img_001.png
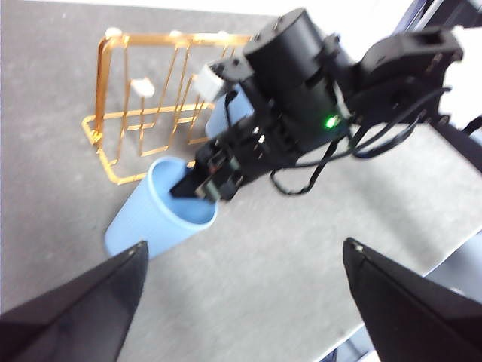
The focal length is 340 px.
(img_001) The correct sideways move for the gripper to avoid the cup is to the right.
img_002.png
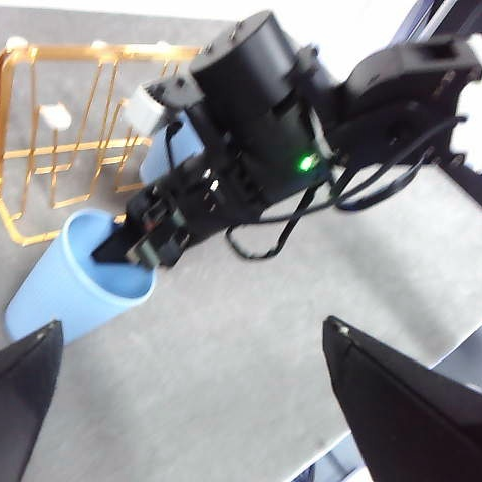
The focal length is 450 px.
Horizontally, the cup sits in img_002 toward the left.
